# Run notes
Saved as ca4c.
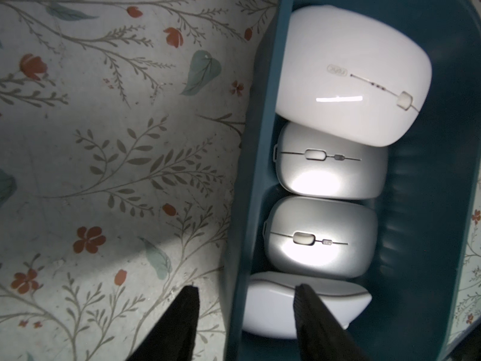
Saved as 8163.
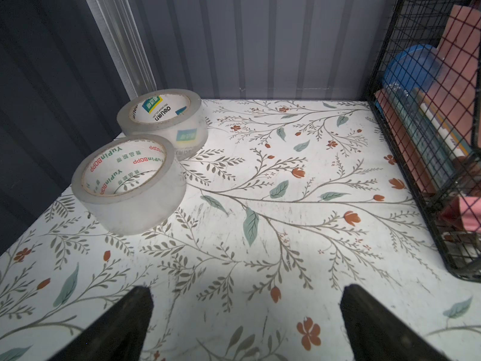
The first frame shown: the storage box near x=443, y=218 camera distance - 14.0 cm
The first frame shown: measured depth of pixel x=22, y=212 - 11.2 cm
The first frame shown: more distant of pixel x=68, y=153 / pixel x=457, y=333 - Pixel x=457, y=333
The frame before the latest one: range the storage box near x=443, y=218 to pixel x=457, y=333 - 24.3 cm
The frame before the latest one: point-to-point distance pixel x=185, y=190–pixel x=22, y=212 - 8.6 cm
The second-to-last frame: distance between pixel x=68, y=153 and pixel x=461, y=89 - 26.0 cm
